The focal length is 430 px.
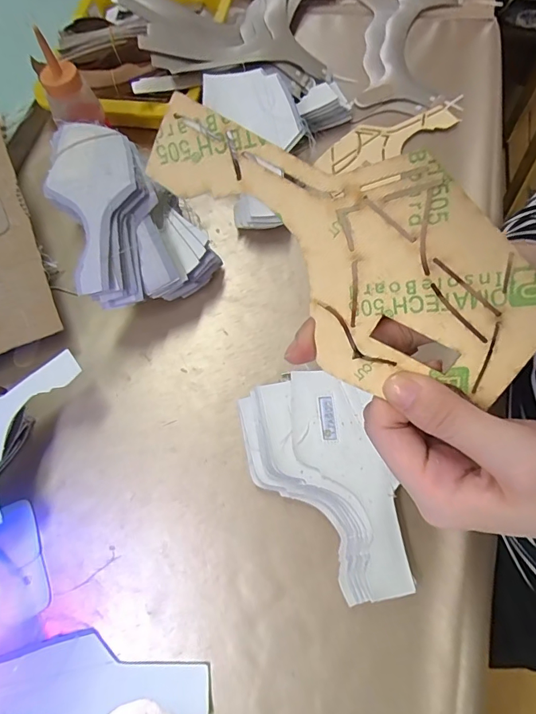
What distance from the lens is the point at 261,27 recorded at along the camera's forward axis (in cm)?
51.5

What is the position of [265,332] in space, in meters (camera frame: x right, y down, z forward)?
(-0.003, -0.023, 0.400)

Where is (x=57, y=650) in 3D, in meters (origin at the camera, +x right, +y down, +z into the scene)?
(-0.155, 0.215, 0.304)

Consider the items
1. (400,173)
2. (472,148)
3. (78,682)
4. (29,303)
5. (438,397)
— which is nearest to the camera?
(400,173)

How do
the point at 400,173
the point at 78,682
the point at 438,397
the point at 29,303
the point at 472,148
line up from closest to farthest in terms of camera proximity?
the point at 400,173 → the point at 438,397 → the point at 78,682 → the point at 29,303 → the point at 472,148

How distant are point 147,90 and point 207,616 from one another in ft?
1.66

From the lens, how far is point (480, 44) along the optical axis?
0.52 meters

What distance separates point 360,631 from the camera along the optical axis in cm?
31.1

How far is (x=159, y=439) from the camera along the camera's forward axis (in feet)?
1.20

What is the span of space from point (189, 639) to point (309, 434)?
0.17 m

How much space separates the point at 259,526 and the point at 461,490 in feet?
0.65

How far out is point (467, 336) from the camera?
174 mm

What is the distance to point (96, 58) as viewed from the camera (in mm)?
469

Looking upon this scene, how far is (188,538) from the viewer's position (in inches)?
13.16

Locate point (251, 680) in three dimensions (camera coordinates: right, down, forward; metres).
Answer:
(-0.012, 0.227, 0.299)

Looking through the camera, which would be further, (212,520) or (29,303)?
(29,303)

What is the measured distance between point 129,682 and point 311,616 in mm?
137

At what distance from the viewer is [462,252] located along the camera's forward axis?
0.16 meters

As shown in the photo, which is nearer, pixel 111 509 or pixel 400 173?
pixel 400 173

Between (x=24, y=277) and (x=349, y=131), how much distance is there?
14.73 inches

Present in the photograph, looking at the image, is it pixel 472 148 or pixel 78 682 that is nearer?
pixel 78 682

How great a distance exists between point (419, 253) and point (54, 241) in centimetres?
40.6

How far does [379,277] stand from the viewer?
171 mm
